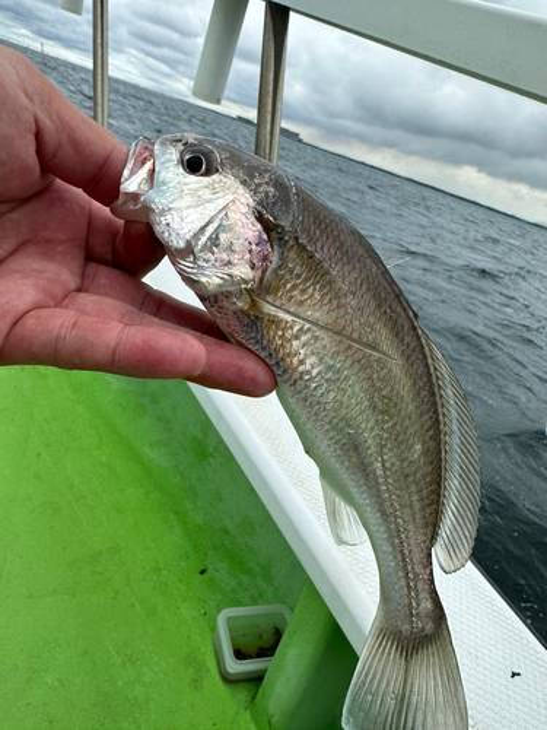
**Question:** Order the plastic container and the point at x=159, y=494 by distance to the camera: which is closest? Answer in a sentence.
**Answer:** Comparing how far the plastic container and the point at x=159, y=494 are from the camera, the nearer is the plastic container.

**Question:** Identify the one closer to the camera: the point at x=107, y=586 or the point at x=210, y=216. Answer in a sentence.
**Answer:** Between the point at x=107, y=586 and the point at x=210, y=216, the one closer to the camera is the point at x=210, y=216.

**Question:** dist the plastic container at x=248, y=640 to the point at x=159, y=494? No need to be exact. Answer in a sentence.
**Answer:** A string stretched from the plastic container at x=248, y=640 to the point at x=159, y=494 would measure 315 mm.

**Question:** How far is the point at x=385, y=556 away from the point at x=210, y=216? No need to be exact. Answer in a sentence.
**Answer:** The segment joining the point at x=385, y=556 and the point at x=210, y=216 has a length of 373 mm.

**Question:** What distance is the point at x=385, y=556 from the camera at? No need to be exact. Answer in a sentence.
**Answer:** In camera coordinates, the point at x=385, y=556 has a depth of 670 mm.

